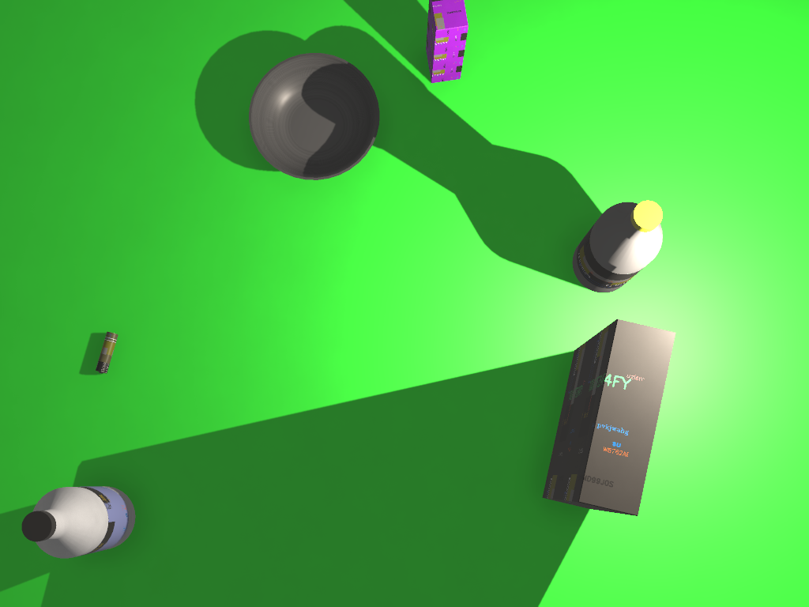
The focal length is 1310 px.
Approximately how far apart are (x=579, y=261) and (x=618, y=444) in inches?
13.71

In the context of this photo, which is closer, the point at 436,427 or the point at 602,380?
the point at 602,380

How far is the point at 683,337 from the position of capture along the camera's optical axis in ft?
5.350

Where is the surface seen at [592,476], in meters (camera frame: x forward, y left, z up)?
(1.288, -0.185, -0.169)

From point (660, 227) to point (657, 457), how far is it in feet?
1.040

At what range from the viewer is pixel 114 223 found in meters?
1.646

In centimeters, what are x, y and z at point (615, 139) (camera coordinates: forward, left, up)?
(166.4, -26.8, 20.8)

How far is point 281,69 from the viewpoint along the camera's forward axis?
1.633 meters

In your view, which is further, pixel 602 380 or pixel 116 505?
pixel 116 505

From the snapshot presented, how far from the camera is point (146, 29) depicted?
1680mm

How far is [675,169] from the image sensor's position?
1.659 metres

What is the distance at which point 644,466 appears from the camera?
128.9 cm

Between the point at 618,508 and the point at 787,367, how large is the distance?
1.475 feet

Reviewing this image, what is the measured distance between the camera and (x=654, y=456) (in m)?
1.611

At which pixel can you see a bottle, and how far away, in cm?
(80,521), 138.1 cm

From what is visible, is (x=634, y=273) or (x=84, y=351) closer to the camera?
(x=634, y=273)

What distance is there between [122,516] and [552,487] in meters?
0.501

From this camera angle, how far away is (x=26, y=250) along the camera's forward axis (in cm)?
164.1

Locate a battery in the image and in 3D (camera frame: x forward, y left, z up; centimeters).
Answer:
(107, 352), at (161.0, 36.5, -6.1)
